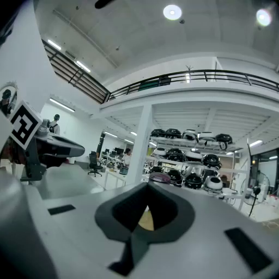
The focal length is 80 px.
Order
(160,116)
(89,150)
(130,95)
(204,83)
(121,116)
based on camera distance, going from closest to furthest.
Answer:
1. (204,83)
2. (130,95)
3. (160,116)
4. (121,116)
5. (89,150)

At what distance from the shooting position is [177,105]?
5.312 ft

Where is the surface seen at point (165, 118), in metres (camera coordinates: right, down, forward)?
(0.922, -0.762, 2.821)

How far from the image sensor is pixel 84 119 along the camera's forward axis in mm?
3881

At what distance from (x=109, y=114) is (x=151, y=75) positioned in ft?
8.890

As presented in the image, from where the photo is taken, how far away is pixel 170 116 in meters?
2.599

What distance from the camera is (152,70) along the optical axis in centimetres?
310.0

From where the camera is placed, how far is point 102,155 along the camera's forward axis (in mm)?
6404

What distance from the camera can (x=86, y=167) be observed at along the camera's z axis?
153.39 inches

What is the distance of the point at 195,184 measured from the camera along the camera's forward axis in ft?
3.534

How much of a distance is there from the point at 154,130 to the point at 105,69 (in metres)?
5.342

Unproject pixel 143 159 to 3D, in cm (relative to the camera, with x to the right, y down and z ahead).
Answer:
(8.3, 43.5, 171.8)

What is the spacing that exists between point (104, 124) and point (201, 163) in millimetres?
5055

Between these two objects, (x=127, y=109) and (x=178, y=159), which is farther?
(x=127, y=109)

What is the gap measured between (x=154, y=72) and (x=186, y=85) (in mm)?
2697

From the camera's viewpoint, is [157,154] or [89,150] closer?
[157,154]

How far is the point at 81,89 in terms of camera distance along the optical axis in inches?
105.51

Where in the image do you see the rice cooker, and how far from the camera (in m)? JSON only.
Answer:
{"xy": [160, 176], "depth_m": 0.857}
